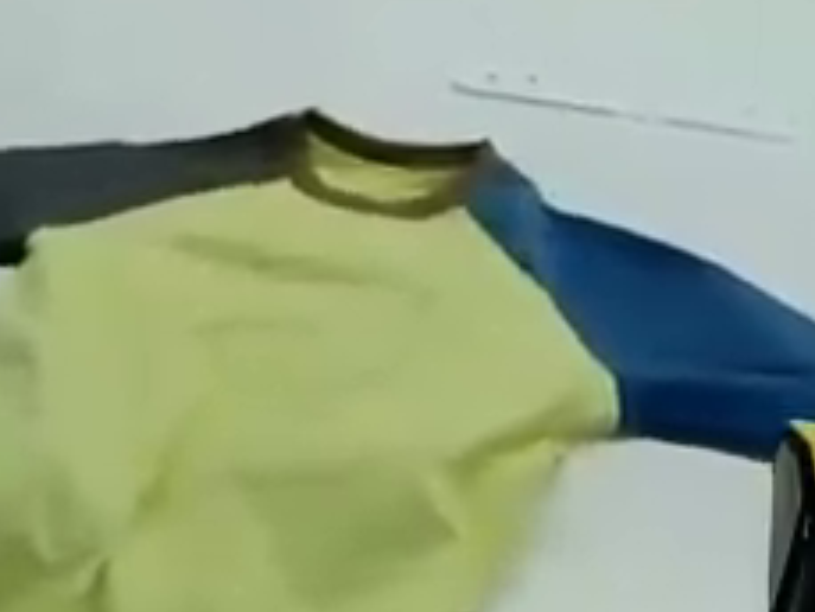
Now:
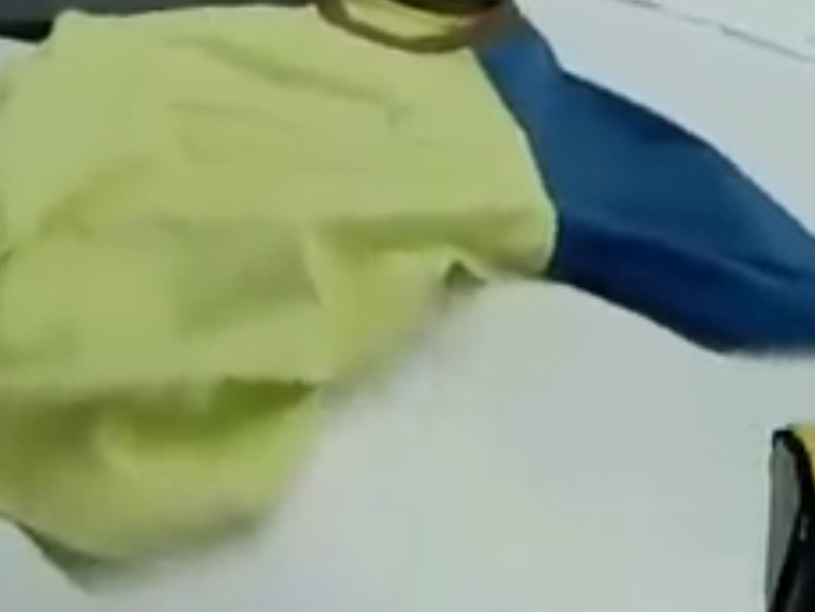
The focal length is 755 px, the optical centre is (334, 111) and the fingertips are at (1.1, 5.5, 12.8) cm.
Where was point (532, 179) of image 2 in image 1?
[573, 344]
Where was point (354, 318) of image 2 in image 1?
[481, 537]
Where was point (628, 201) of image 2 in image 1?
[664, 342]
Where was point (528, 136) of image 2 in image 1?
[551, 296]
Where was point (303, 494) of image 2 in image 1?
out of view
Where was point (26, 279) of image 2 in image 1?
[133, 574]
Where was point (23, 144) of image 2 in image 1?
[75, 421]
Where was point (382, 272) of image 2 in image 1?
[491, 481]
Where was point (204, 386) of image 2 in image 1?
out of view
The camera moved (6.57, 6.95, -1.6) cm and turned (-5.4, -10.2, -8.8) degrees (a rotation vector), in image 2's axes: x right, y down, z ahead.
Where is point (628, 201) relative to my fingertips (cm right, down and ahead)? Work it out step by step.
In image 1: (664, 342)
Lens distortion: too large to triangulate
Depth by eye ≈ 32.7 cm
Right of the camera ≈ 13.5 cm
Down from the camera ≈ 4.1 cm
Offset = (right, down, depth) − fingertips = (13.5, 4.1, 32.7) − (1.1, 5.5, 12.8) = (12.4, -1.4, 19.9) cm
Between the fingers? no
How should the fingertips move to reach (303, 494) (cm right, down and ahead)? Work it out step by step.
In image 1: out of view, so can't triangulate
Depth by eye ≈ 21.5 cm
Right of the camera ≈ -1.0 cm
Down from the camera ≈ 12.0 cm
Offset = (right, down, depth) − fingertips = (-1.0, 12.0, 21.5) − (1.1, 5.5, 12.8) = (-2.1, 6.5, 8.7) cm
Between the fingers? no
